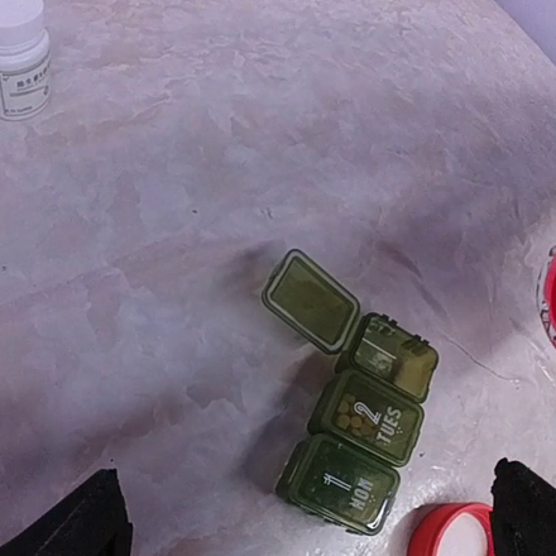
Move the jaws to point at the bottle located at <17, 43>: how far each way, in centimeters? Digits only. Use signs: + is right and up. (-12.4, +11.2)
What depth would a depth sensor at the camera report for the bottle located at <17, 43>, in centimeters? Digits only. 14.7
